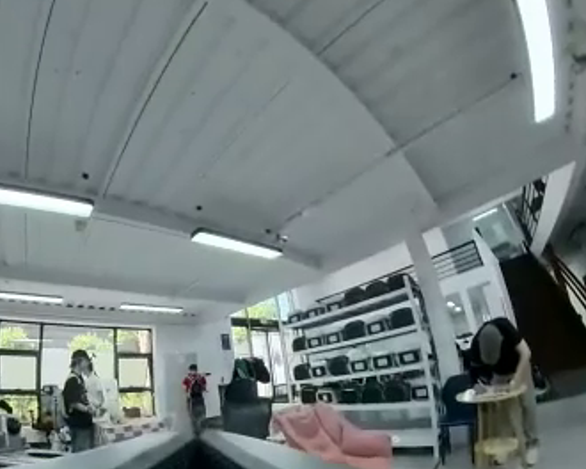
The real-world distance between pixel (150, 84) and pixel (393, 176) is approximately 2.4 m.
The real-world distance between pixel (302, 96) and pixel (226, 150) is approximately 0.7 m.
The real-world distance between pixel (334, 158) and pixel (84, 283) is approximately 3.7 m.
Seen from the camera, pixel (302, 96) lies at a depth of 2.0 m.
When pixel (182, 128) and pixel (334, 158) are compared by distance to the camera, the closer is pixel (182, 128).
The estimated depth of pixel (393, 176) from the camera is 3.0 m.
